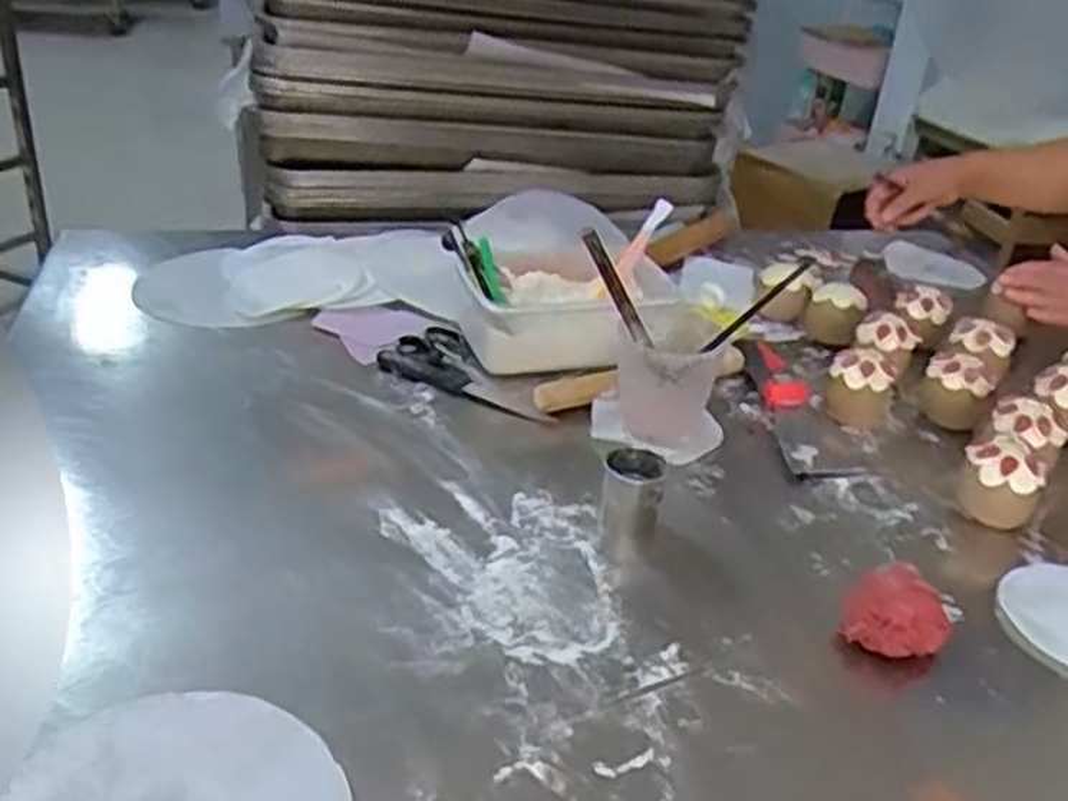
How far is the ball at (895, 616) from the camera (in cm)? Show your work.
Edges: (839, 624), (952, 624)
Real size ≈ 7.3 cm
Size in pixels = 952 − 839 = 113 px
Focal length ≈ 980 px
Distance = focal length × real size ÷ size in pixels = 980 × 7.3 ÷ 113 = 63.3 cm
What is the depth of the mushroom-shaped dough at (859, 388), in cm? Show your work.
Edges: (859, 347), (859, 430)
Real size ≈ 7.5 cm
Size in pixels = 430 − 347 = 83 px
Distance = focal length × real size ÷ size in pixels = 980 × 7.5 ÷ 83 = 88.6 cm
